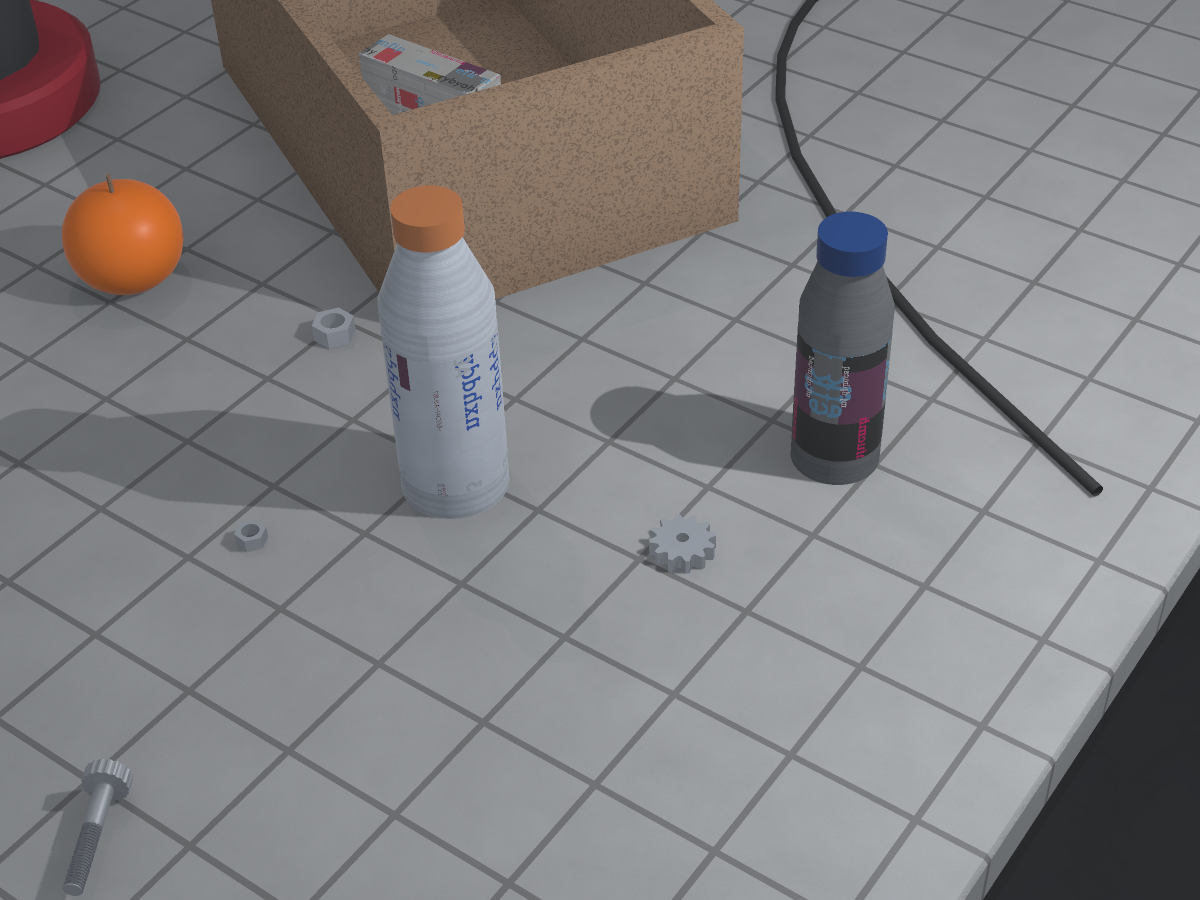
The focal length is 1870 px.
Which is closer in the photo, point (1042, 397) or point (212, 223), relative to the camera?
point (1042, 397)

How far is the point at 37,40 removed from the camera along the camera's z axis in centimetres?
112.4

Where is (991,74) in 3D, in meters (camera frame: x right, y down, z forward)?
(0.239, -0.230, 1.141)

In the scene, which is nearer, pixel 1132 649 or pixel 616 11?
pixel 1132 649

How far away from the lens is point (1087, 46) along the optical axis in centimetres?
116.3

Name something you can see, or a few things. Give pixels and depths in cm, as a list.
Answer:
- nut (250, 530): 85.9 cm

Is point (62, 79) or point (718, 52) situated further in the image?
point (62, 79)

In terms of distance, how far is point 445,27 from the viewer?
1.20 meters

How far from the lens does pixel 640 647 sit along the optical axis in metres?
0.80

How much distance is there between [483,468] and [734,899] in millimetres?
240

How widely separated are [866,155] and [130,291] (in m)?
0.42

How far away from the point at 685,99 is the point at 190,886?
0.47 m

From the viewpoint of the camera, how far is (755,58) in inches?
45.77

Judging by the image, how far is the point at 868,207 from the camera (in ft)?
3.42

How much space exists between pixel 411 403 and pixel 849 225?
206 mm

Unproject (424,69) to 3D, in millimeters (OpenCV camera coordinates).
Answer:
(-96, -209, 1024)

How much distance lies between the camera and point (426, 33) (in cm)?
119.0

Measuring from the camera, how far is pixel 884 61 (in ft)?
3.79
